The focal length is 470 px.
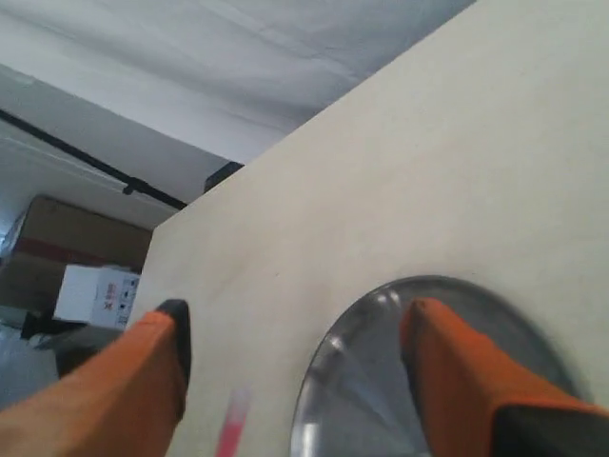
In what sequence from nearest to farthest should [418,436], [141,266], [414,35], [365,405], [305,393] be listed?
[418,436] → [365,405] → [305,393] → [414,35] → [141,266]

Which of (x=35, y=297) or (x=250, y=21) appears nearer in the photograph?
(x=250, y=21)

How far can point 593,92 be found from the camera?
0.35m

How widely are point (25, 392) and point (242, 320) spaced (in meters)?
1.34

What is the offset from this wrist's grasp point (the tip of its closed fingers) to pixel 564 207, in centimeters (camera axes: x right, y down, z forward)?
(18.6, -3.3, 21.6)

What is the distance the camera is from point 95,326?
161.1 cm

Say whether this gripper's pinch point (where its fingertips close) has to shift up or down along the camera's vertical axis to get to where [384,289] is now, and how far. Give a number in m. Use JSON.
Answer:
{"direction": "down", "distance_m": 0.042}

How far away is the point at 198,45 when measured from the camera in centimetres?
80.4

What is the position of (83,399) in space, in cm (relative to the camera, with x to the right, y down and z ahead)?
(-3.3, 2.9, 7.2)

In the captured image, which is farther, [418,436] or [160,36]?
[160,36]

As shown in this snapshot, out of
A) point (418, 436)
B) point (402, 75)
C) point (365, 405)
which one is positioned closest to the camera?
point (418, 436)

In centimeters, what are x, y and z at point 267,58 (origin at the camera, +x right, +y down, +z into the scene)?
(-6.1, -25.8, 80.7)

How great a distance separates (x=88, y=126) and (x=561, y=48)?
1293 mm

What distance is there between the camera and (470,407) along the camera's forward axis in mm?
83

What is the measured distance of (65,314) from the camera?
5.150 ft

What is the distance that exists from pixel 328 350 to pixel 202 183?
3.825 feet

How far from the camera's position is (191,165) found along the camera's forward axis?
1.47 meters

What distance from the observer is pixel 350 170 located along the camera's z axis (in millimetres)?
570

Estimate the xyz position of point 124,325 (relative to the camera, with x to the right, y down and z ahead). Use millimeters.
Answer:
(-632, 412, 1668)

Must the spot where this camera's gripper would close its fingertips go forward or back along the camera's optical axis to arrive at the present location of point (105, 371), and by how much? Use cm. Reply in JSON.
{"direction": "back", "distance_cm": 3.9}

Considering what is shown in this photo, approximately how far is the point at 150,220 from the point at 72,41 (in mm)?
1172

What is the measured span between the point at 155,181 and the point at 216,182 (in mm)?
244

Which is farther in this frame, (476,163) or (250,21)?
(250,21)

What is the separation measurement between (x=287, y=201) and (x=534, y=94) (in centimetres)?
35.8

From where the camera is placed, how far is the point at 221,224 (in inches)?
32.88

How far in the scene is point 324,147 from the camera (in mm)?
644

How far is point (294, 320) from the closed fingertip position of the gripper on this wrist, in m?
0.43
